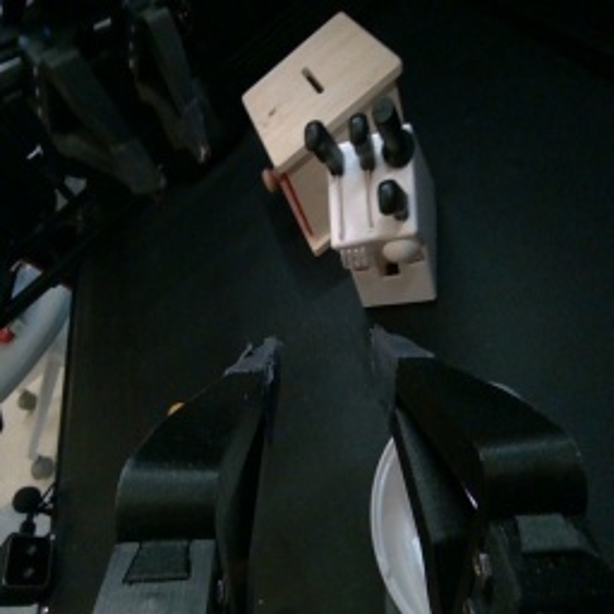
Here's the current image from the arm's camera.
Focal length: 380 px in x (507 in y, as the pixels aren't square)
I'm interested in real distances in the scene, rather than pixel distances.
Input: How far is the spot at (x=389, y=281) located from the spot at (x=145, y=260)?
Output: It comes to 16.8 inches.
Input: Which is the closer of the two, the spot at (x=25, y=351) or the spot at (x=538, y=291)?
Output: The nearer one is the spot at (x=538, y=291).
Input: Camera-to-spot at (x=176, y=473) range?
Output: Roughly 2.9 inches from the viewpoint.
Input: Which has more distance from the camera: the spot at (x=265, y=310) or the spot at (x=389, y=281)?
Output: I think the spot at (x=265, y=310).
